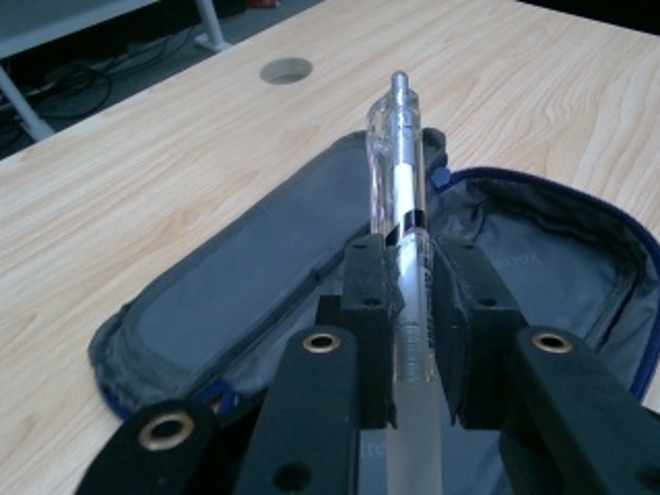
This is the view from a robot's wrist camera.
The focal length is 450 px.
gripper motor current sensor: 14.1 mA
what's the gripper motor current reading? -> The gripper motor current is 14.1 mA.
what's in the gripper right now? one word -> pen
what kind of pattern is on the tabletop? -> light wood grain
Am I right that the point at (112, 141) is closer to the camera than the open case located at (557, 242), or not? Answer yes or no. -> No.
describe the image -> A dark gripper holds a clear pen over an open grey zip case with blue trim on a light wooden table.
